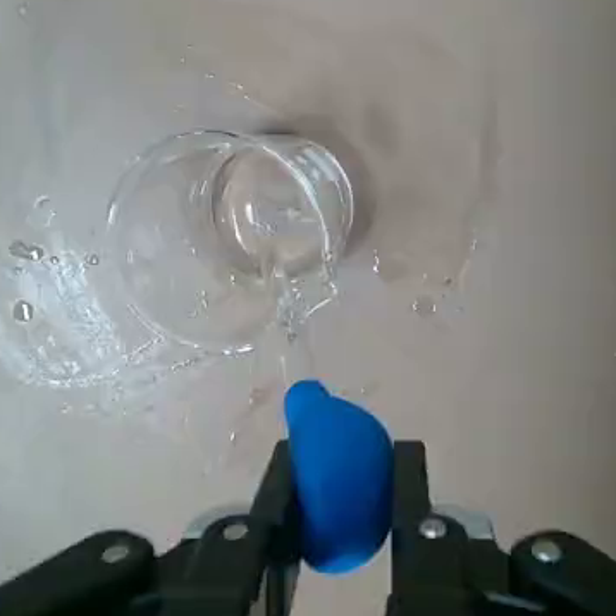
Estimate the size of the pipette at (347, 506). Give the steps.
Actual span ≈ 3.4 cm
Edge pixels: (335, 396), (354, 569)
Apparent span = sqrt((354 - 335)^2 + (569 - 396)^2) = 174 px
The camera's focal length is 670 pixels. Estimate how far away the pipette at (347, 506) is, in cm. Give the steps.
Depth = focal length * actual span / apparent span = 670 * 3.4 / 174 = 13.1 cm
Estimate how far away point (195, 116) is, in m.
0.380
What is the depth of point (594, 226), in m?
0.379
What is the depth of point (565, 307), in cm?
38.8
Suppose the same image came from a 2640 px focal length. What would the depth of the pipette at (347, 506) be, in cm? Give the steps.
Depth = focal length * actual span / apparent span = 2640 * 3.4 / 174 = 51.6 cm
